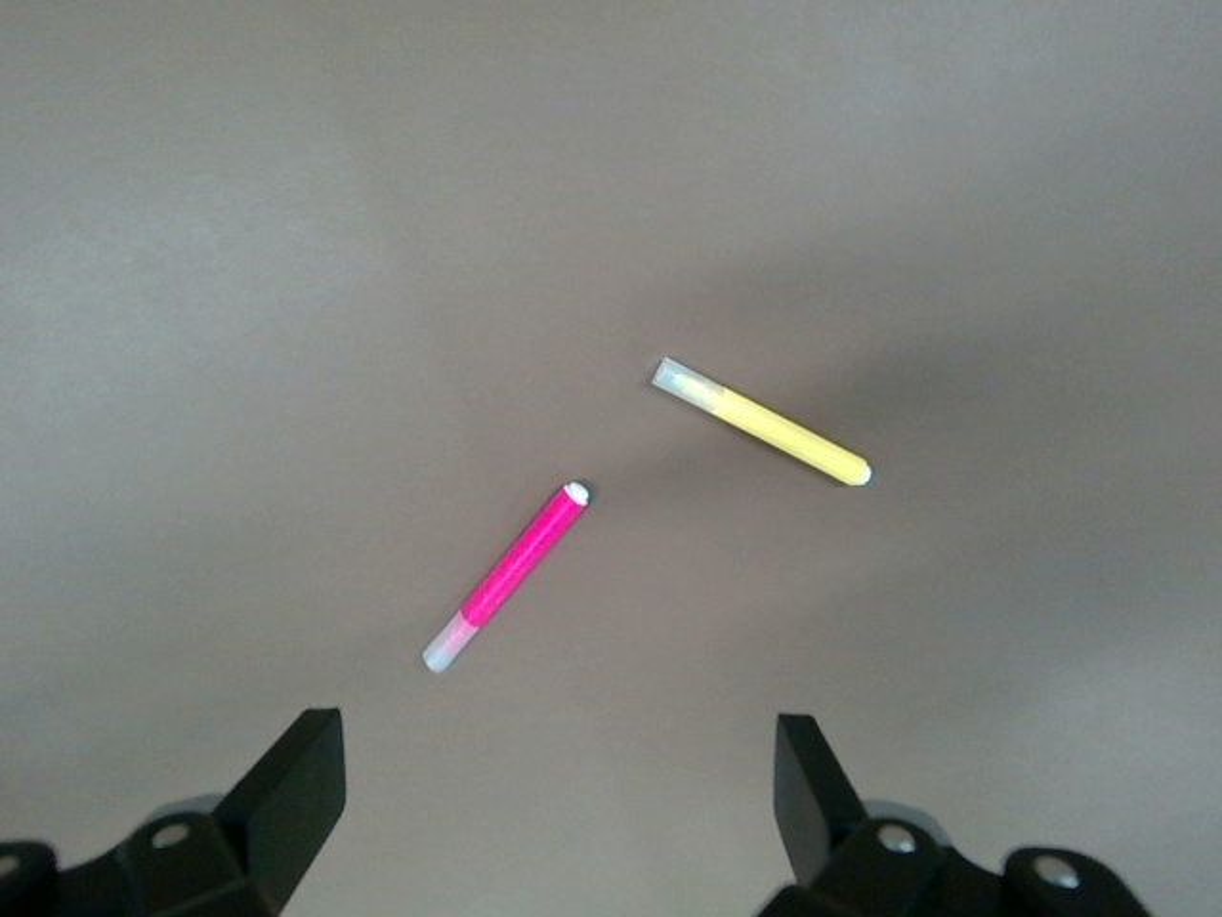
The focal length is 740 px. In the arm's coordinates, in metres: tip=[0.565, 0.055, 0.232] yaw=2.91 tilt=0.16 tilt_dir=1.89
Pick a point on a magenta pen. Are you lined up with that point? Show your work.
Magenta pen: pixel (562, 511)
Spot straight below the gripper: (552, 462)
Offset right in the image ~ 0.004 m
Offset up in the image ~ -0.025 m
Image right, in the arm's axes = (cos(yaw), sin(yaw)) = (cos(2.91), sin(2.91)) = (-0.973, 0.230)
Image up, in the arm's axes = (-sin(yaw), cos(yaw)) = (-0.230, -0.973)
Move = offset right * image right + offset up * image up = 0.004 * (-0.973, 0.230) + (-0.025) * (-0.230, -0.973) = (0.002, 0.025) m
Goal = tip + move = (0.565, 0.055) + (0.002, 0.025) = (0.567, 0.080) m
Length of the move = sqrt(0.002**2 + 0.025**2) = 0.025 m
Lined up (within 0.02 m)? 0.025 >= 0.02, so no
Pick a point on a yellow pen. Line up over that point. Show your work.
Yellow pen: pixel (684, 383)
Spot straight below the gripper: (552, 462)
Offset right in the image ~ 0.069 m
Offset up in the image ~ 0.042 m
Image right, in the arm's axes = (cos(yaw), sin(yaw)) = (cos(2.91), sin(2.91)) = (-0.973, 0.230)
Image up, in the arm's axes = (-sin(yaw), cos(yaw)) = (-0.230, -0.973)
Move = offset right * image right + offset up * image up = 0.069 * (-0.973, 0.230) + 0.042 * (-0.230, -0.973) = (-0.077, -0.025) m
Goal = tip + move = (0.565, 0.055) + (-0.077, -0.025) = (0.488, 0.030) m
Length of the move = sqrt((-0.077)**2 + (-0.025)**2) = 0.081 m
Lined up before the move (within 0.02 m)? 0.081 >= 0.02, so no
